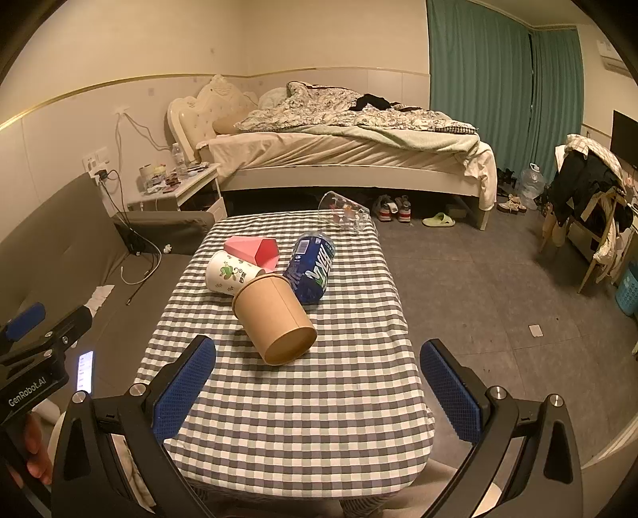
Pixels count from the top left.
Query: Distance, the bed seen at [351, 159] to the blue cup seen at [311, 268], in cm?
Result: 119.2 centimetres
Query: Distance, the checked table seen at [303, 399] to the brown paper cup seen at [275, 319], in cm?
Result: 10.2 centimetres
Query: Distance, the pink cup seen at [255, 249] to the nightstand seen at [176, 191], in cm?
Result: 90.3 centimetres
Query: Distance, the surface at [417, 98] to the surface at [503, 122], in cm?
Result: 124.1 centimetres
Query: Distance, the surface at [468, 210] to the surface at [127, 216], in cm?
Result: 215.2 centimetres
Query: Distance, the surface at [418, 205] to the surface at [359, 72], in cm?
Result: 176.7 centimetres
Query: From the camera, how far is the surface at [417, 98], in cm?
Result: 215.2 centimetres
